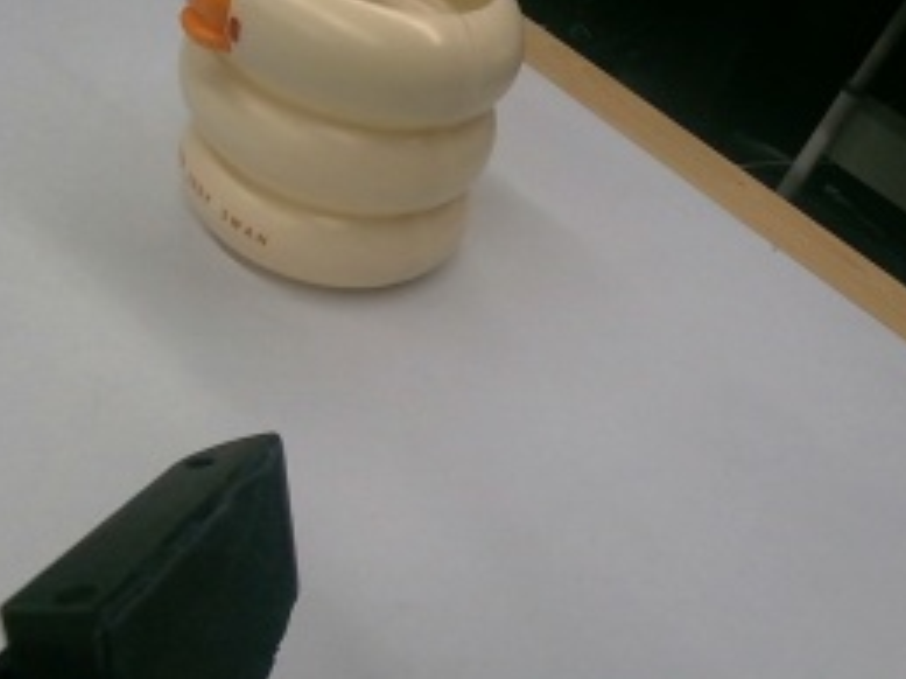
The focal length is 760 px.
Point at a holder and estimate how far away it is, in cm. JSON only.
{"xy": [344, 141], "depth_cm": 22.0}
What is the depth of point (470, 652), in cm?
20.6
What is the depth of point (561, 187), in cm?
36.8
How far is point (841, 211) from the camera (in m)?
2.07
